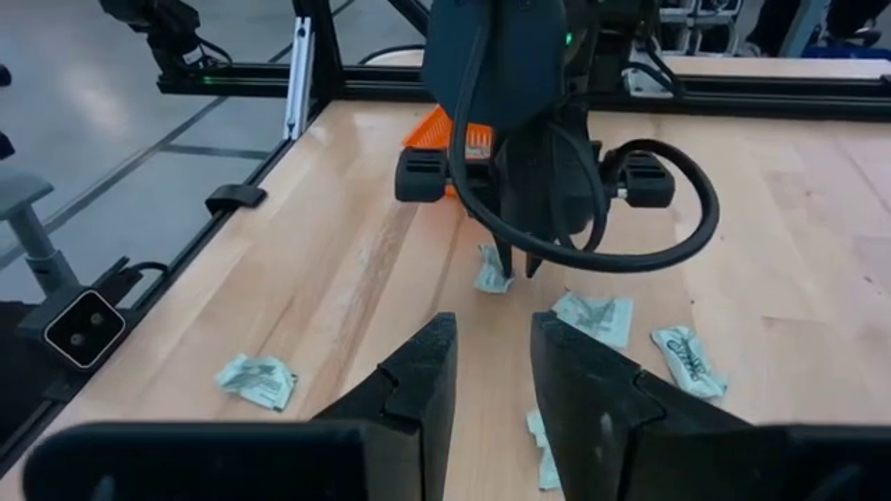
Q1. How far must I translate sideways so my jaws align with the orange tray near (432, 134)? Report lengths in centimetres.
A1. Left 2.9 cm

Q2. remaining TCP advance to the orange tray near (432, 134)? Report lengths in centimetres.
A2. 37.5 cm

Q3. What is the up/down distance the TCP must travel in the tool frame to align with the orange tray near (432, 134)? Report lengths in centimetres.
A3. Up 1.0 cm

